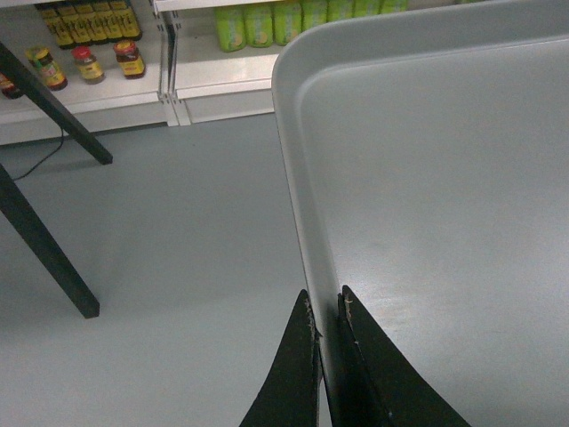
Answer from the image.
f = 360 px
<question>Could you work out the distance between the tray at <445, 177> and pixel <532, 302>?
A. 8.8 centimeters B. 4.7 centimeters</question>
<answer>B</answer>
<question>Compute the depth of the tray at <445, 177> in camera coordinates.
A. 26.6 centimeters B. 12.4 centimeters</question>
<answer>B</answer>
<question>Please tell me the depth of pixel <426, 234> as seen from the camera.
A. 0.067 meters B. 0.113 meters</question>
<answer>B</answer>
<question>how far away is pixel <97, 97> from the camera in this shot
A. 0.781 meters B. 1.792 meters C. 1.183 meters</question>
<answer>C</answer>
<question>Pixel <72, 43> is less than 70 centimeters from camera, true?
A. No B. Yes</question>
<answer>A</answer>
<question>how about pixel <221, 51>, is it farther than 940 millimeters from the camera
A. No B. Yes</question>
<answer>B</answer>
